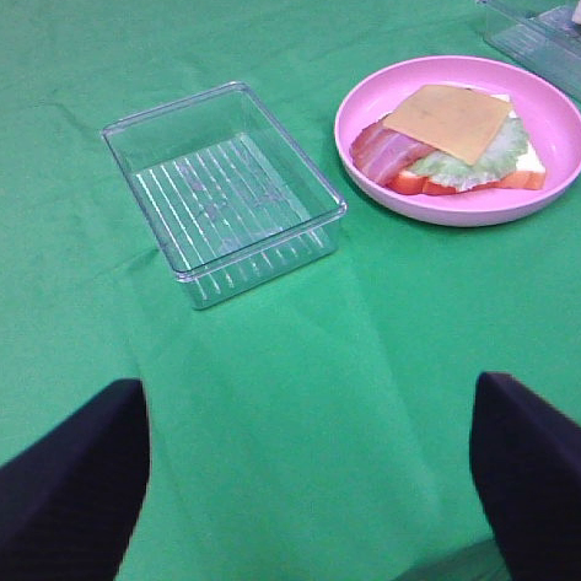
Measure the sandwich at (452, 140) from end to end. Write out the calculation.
True size ≈ 14.5 cm
Endpoints: (355, 140), (530, 140)
Size in the image = 530 - 355 = 175 px
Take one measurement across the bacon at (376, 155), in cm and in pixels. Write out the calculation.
True size ≈ 4.8 cm
Endpoints: (358, 169), (404, 135)
Size in the image = √((404 - 358)² + (169 - 135)²) = 57 px
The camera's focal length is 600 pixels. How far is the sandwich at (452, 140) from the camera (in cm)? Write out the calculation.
Distance from the camera = focal length × true size / size in the image = 600 × 14.5 / 175 = 49.7 cm
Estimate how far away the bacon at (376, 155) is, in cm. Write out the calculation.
Distance from the camera = focal length × true size / size in the image = 600 × 4.8 / 57 = 50.5 cm
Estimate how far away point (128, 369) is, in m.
0.410
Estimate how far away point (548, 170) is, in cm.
50.7
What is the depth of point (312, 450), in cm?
36.8
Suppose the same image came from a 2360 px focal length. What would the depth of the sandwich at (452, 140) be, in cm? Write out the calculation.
Distance from the camera = focal length × true size / size in the image = 2360 × 14.5 / 175 = 195.5 cm
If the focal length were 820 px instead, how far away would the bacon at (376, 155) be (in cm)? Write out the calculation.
Distance from the camera = focal length × true size / size in the image = 820 × 4.8 / 57 = 69.1 cm
